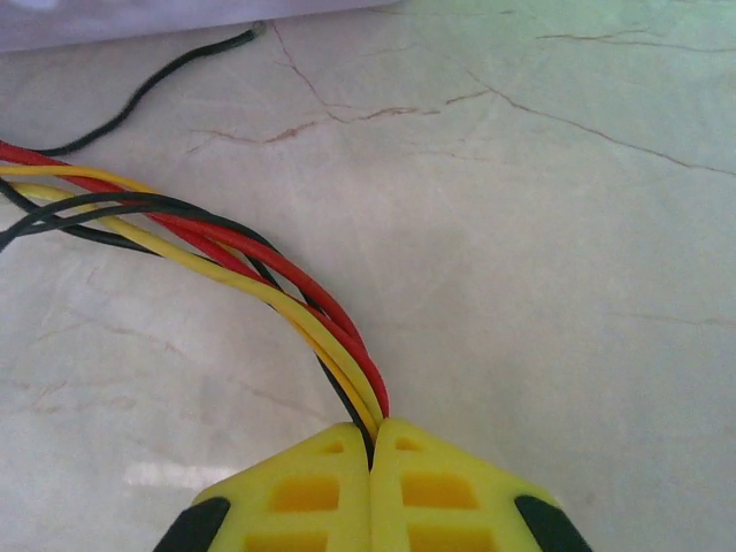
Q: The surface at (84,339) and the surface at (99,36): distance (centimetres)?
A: ~7.2 centimetres.
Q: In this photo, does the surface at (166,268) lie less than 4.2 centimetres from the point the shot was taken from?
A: No.
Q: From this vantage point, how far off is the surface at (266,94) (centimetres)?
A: ~10.3 centimetres.
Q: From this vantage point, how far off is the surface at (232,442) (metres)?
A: ~0.104 metres.
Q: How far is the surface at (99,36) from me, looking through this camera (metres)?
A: ~0.106 metres.
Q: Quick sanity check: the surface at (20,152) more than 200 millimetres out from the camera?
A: No.
